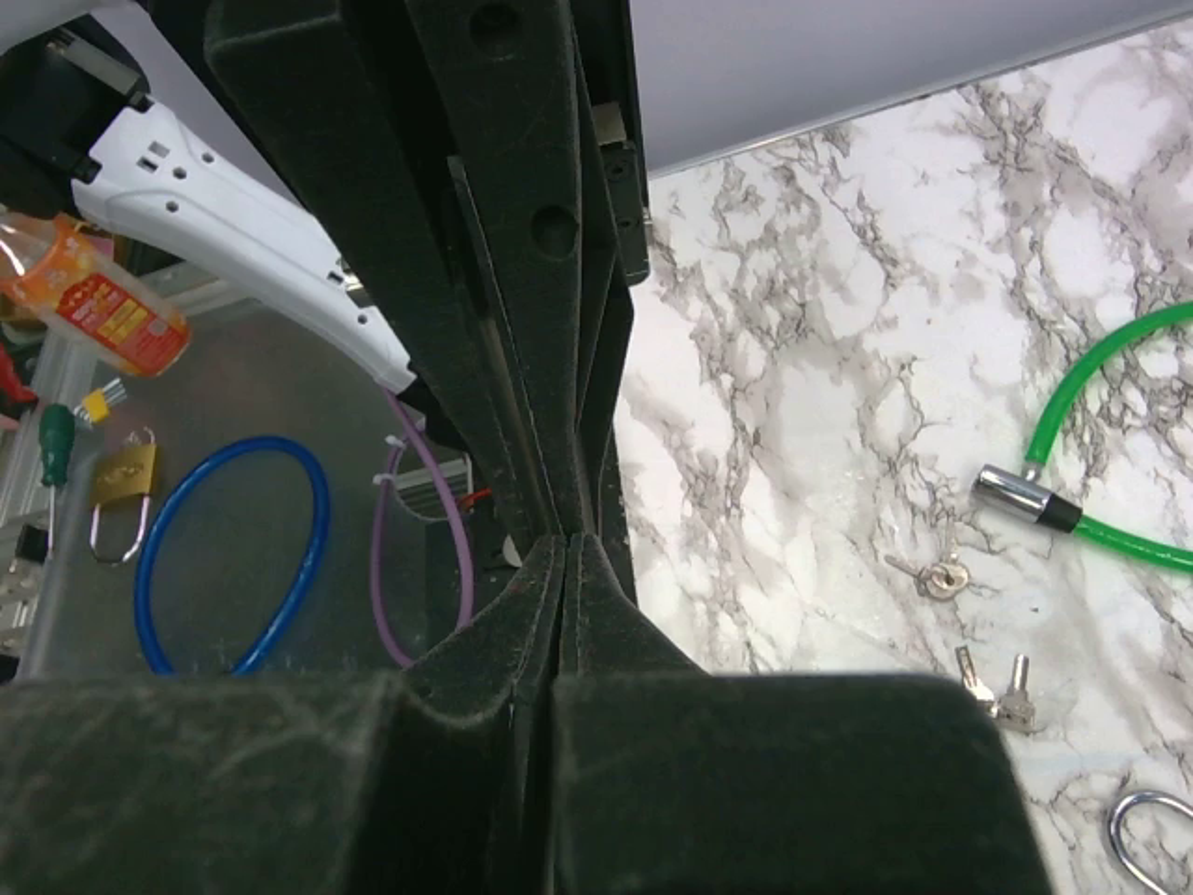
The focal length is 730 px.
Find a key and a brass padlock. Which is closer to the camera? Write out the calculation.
Key: pixel (1016, 713), depth ≈ 39.8 cm
Brass padlock: pixel (122, 476), depth ≈ 65.9 cm
Comparison: 39.8 < 65.9
Answer: key
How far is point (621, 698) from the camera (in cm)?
3.3
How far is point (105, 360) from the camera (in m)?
0.691
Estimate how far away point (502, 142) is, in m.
0.113
